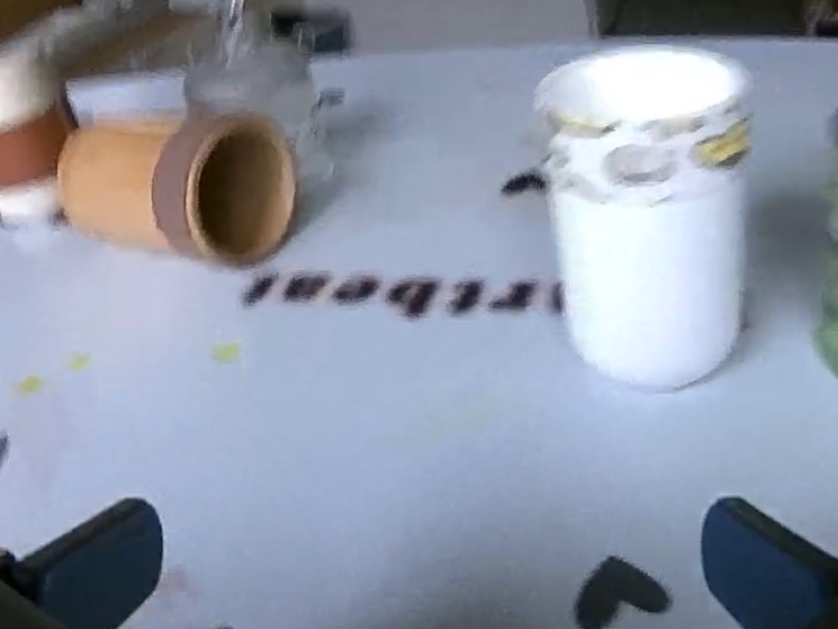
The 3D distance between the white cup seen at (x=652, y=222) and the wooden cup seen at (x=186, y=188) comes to 21 centimeters.
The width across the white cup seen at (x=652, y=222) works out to 6 centimeters.
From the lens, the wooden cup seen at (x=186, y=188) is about 34 centimeters away.
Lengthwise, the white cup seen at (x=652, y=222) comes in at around 11 centimeters.
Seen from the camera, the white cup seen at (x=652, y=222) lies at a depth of 22 centimeters.
